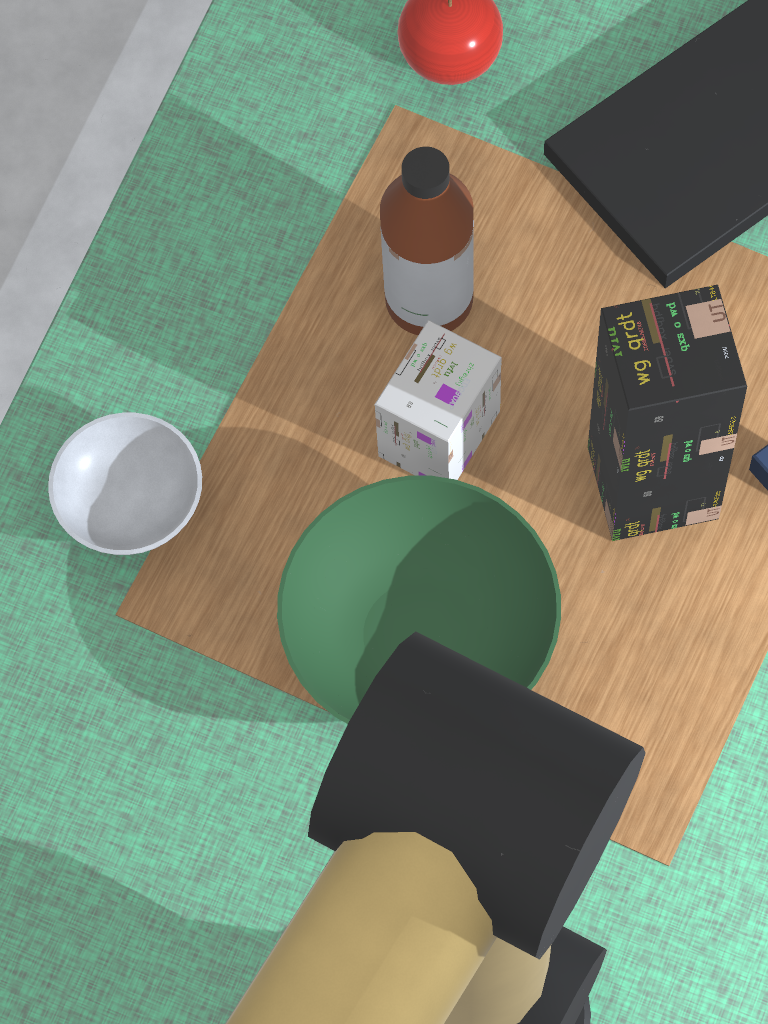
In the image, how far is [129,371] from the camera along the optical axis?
1924 mm

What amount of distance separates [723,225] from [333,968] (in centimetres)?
83.4

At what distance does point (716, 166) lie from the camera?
194.6cm

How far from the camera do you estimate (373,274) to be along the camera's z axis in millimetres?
1945

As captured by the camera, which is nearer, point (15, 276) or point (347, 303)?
point (347, 303)

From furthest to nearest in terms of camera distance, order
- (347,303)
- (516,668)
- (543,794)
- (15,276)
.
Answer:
(15,276) > (347,303) > (516,668) > (543,794)

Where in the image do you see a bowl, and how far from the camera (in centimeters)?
(125, 483), 188.7 centimeters

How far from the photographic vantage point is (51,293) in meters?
2.929

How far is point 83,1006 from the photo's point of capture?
5.776 ft

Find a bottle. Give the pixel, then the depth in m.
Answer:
(427, 244), 1.807 m

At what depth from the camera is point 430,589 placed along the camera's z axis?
1852 millimetres

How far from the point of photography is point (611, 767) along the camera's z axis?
4.107 feet

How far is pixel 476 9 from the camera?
6.397 feet

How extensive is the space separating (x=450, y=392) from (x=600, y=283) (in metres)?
0.179

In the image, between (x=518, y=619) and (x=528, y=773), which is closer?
(x=528, y=773)

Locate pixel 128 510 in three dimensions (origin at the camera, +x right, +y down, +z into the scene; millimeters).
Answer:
(-168, -1, 1879)

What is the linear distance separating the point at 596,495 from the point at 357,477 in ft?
0.519

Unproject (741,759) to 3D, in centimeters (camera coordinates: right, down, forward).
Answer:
(22.7, 15.7, 180.9)

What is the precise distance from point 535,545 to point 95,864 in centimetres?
34.3
